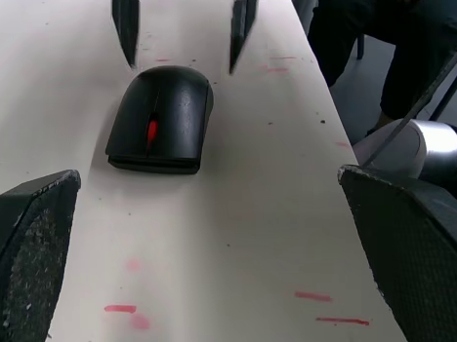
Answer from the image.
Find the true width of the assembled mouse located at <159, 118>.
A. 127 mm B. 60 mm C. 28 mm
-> B
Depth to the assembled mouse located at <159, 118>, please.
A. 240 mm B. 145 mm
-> A
